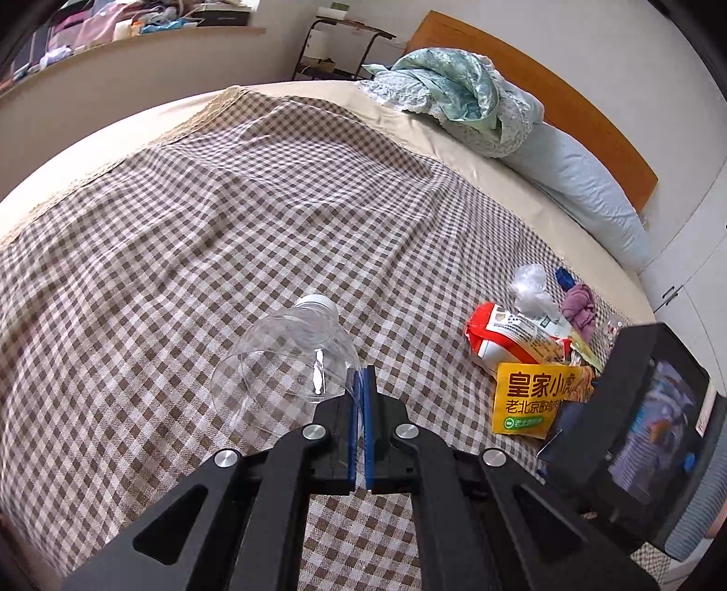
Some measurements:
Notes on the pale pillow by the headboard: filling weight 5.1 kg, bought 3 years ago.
Work out which of pixel <419, 212> and the pale blue pillow at <587, 190> is closer to the camera.
Answer: pixel <419, 212>
Could you estimate how far the checked bedspread at <224, 217> is from the camera (cm)?
Answer: 22
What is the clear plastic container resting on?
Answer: The clear plastic container is resting on the checked cloth that covers the bed.
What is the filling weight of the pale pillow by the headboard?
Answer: The pillow's filling weight is 5.1 kg.
How much farther into the scene does the bundled green quilt at <459, 93> lie than pixel <267, 232> (cm)?
Answer: 45
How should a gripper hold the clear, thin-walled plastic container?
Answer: Grip it gently to avoid crushing it.
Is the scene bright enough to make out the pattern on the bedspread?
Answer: Yes, the scene is well lit and the checked pattern shows clearly.
